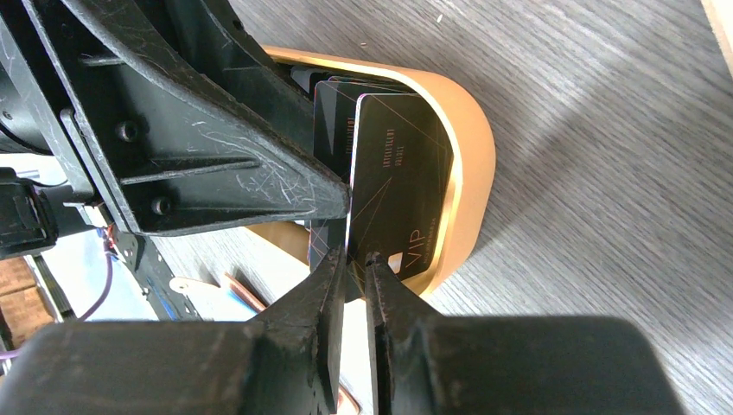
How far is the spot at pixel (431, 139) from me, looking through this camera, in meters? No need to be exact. Roughly 0.14 meters.
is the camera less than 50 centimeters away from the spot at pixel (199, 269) Yes
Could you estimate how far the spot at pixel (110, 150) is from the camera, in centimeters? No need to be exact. That's 12 centimeters.
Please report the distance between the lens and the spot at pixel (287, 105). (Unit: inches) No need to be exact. It's 6 inches away.
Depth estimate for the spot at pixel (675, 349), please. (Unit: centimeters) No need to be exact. 13 centimeters or so.
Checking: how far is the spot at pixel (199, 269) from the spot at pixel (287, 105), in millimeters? I get 276 millimeters.
